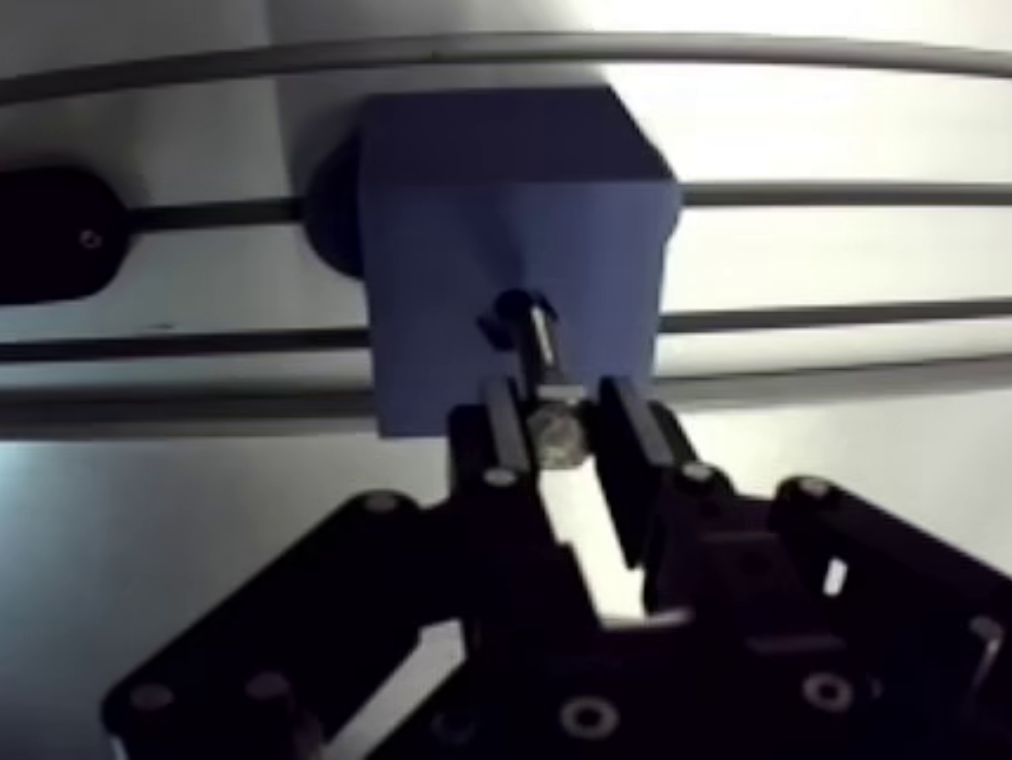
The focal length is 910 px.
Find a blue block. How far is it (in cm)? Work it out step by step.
Location: (513, 227)
Endpoints: (357, 278), (680, 197)
Apparent span = sqrt((680 - 357)^2 + (278 - 197)^2) = 333 px
Actual span ≈ 8.1 cm
Depth = focal length * actual span / apparent span = 910 * 8.1 / 333 = 22.1 cm
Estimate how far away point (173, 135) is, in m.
0.274
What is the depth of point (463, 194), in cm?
20.9
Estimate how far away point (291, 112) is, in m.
0.270
